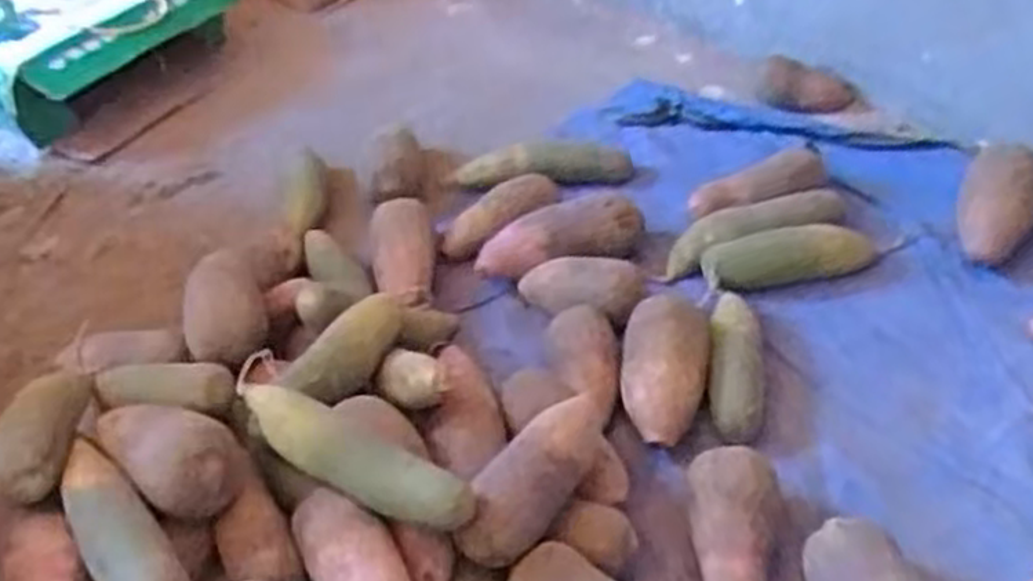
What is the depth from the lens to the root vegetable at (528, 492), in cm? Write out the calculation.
Edge pixels: (597, 409), (463, 555)
Physical span across the line of sight ≈ 16.6 cm
Span in the image = sqrt((597 - 463)^2 + (555 - 409)^2) = 198 px
Focal length ≈ 1040 px
Distance from the camera = focal length * physical span / span in the image = 1040 * 16.6 / 198 = 87.2 cm
